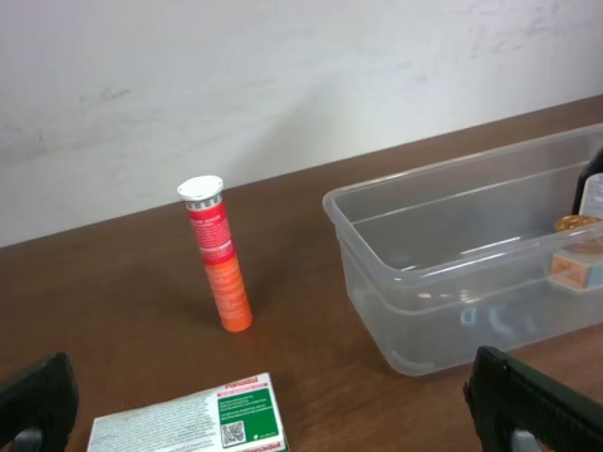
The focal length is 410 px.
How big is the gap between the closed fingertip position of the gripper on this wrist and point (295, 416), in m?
0.207

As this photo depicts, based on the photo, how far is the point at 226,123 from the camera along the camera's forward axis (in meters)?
0.596

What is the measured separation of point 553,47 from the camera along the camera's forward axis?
693mm

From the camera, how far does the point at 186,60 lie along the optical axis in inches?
21.41

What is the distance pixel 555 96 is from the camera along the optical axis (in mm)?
737

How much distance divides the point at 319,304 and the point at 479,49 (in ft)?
1.717

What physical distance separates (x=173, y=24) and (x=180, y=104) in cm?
10.3

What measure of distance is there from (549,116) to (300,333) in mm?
612

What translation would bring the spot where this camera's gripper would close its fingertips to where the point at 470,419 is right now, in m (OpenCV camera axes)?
(0.113, 0.088, 0.166)

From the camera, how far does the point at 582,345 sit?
299 mm

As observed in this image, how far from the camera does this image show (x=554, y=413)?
0.229 ft

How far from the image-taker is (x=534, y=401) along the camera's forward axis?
7.5cm

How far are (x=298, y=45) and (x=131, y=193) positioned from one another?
12.88 inches

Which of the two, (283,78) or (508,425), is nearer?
(508,425)

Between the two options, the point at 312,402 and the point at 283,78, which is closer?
the point at 312,402

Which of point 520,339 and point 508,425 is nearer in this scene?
point 508,425

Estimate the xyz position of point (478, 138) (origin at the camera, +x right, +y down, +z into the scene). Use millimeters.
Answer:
(278, -138, 661)

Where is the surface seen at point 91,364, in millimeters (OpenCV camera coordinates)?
(-184, 121, 343)

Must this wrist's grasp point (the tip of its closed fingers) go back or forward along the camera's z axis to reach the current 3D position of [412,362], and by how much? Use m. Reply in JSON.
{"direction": "forward", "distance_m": 0.190}

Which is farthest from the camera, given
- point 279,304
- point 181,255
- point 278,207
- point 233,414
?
point 278,207

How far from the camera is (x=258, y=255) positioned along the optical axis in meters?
0.458

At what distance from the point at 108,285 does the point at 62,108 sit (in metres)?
0.259

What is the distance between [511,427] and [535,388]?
0.55 inches

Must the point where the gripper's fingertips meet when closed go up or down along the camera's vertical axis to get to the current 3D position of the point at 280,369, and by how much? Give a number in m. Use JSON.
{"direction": "down", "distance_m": 0.077}

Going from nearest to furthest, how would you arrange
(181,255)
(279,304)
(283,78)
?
1. (279,304)
2. (181,255)
3. (283,78)

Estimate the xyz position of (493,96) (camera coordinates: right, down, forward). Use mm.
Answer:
(320, -218, 702)

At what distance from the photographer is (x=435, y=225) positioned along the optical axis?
383 millimetres
